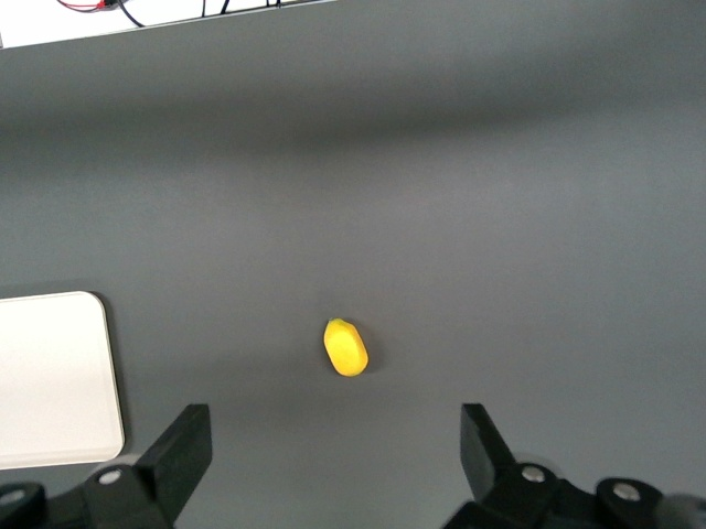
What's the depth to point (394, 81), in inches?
I'd estimate 22.0 inches.

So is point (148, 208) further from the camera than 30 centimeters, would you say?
yes

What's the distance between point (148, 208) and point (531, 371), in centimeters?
My estimate is 55.9 centimeters.

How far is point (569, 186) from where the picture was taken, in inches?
About 22.0 inches.

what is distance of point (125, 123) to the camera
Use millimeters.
Close to 590 millimeters.

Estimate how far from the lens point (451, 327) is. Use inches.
It's about 23.0 inches away.

